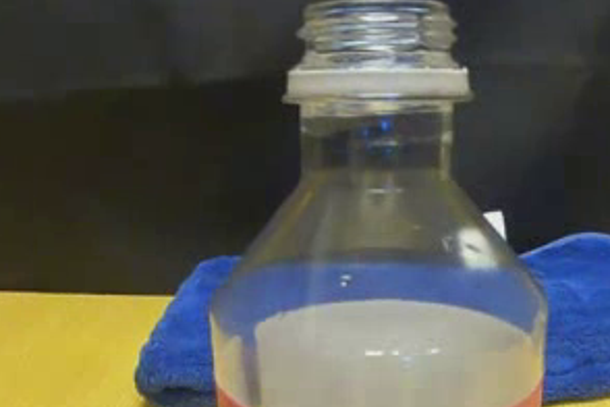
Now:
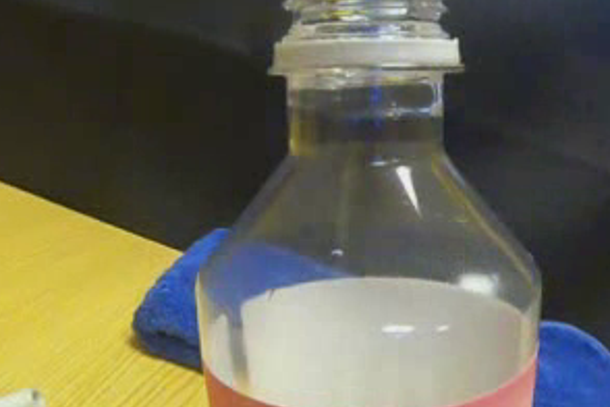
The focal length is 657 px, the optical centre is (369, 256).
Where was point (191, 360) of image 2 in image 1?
[205, 401]
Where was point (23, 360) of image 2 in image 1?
out of view
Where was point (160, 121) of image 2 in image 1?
[113, 173]
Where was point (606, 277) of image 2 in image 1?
out of view
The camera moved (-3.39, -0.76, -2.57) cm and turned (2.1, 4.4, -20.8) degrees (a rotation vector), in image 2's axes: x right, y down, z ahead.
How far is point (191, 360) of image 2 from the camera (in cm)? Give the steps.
Match in image 1: (205, 401)
Lens distortion: too large to triangulate
Depth by eye ~ 34.9 cm
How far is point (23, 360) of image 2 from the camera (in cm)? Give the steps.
Match in image 1: out of view, so can't triangulate
Depth by eye ~ 30.6 cm
